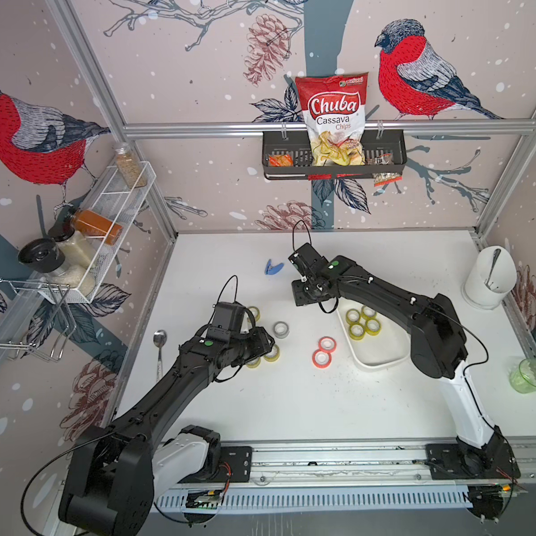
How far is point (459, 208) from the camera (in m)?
1.222
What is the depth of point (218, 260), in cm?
113.5
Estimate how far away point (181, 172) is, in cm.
108.7
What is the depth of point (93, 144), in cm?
85.4
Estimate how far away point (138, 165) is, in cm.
88.1
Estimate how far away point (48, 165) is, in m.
0.713
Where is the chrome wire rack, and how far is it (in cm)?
(19, 318), 59.0 cm
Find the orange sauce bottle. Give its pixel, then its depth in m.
(88, 223), 0.722 m
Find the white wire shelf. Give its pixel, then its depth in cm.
(103, 226), 73.3 cm
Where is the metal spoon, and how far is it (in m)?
(160, 338), 0.937 m
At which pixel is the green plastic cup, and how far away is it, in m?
(529, 376), 0.867 m
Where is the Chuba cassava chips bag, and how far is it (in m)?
(333, 106), 0.818 m
